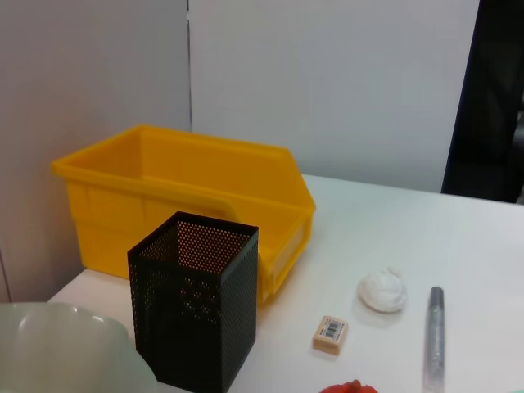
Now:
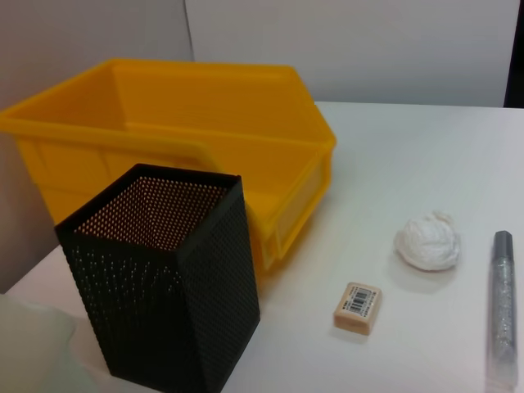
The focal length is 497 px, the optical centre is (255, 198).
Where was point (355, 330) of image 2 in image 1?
[328, 351]
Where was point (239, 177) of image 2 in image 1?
[257, 227]
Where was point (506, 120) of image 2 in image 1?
[443, 205]
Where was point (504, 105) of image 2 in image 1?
[442, 190]
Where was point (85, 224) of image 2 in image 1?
[146, 250]
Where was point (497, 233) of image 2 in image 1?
[433, 288]
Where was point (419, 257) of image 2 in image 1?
[376, 300]
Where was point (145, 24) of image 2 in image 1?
[159, 95]
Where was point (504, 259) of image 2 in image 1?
[438, 306]
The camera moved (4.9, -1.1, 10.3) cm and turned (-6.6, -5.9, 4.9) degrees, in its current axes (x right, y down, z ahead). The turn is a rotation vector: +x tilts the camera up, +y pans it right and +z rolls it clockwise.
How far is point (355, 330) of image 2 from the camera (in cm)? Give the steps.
Same point in image 1: (328, 351)
Lens distortion: small
Corrected for the turn = (328, 351) rotated by (6.6, 5.9, -4.9) degrees = (389, 284)
Parallax in y = 284 - 330 = -46 px
Pixels from centre = 284 - 198 = 86 px
Depth = (focal length × move down - pixels from centre × move ahead) / parallax = (497 × (-1.1) - 86 × 10.3) / (-46) = (-546.7 - 885.8) / (-46) = -1432.5 / (-46) = 31.1 cm
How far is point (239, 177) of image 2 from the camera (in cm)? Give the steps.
Same point in image 1: (257, 227)
Lens distortion: small
Corrected for the turn = (257, 227) rotated by (6.6, 5.9, -4.9) degrees = (308, 167)
Parallax in x = 308 - 239 = 69 px
Pixels from centre = 308 - 255 = 53 px
Depth = (focal length × move right - pixels from centre × move ahead) / parallax = (497 × 4.9 - 53 × 10.3) / 69 = (2435.3 - 545.9) / 69 = 1889.4 / 69 = 27.4 cm
